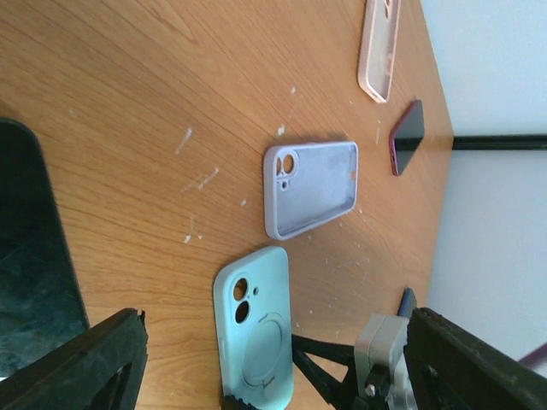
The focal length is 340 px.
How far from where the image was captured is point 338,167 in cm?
34.6

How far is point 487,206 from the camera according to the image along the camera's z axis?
81.3cm

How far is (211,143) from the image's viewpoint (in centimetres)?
21.4

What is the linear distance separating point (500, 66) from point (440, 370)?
0.743m

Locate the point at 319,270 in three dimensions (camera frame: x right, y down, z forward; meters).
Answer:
(0.050, 0.067, 0.347)

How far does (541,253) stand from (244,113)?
2.623ft

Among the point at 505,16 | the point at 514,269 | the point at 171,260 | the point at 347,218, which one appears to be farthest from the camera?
the point at 514,269

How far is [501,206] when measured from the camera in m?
0.797

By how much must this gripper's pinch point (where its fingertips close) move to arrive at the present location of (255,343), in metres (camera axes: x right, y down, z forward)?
(-0.013, 0.070, 0.158)

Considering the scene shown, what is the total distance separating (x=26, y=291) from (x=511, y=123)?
948 mm

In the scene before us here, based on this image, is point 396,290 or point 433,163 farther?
point 433,163

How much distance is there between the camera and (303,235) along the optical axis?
0.316 metres

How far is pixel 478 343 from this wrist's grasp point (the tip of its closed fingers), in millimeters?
50

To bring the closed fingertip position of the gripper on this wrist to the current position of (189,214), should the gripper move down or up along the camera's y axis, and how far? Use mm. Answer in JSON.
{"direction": "up", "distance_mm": 29}

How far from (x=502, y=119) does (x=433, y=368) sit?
88.4 cm

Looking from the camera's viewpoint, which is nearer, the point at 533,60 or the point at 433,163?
the point at 533,60

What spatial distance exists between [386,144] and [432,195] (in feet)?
1.108

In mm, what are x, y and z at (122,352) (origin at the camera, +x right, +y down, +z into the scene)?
(-36, 36, 81)

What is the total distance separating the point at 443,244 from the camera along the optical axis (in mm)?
837

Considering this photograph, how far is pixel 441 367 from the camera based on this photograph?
0.074m

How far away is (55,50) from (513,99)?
834 millimetres

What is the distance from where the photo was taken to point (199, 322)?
0.724 ft

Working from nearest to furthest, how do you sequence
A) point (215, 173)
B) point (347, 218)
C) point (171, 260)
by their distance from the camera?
point (171, 260) → point (215, 173) → point (347, 218)

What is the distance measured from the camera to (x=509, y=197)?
79.4cm

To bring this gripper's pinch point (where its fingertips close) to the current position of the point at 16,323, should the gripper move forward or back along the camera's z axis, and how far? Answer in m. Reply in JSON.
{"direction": "forward", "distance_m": 0.035}

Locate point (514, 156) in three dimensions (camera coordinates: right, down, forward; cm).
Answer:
(60.7, -12.2, 82.2)

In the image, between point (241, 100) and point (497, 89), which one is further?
point (497, 89)
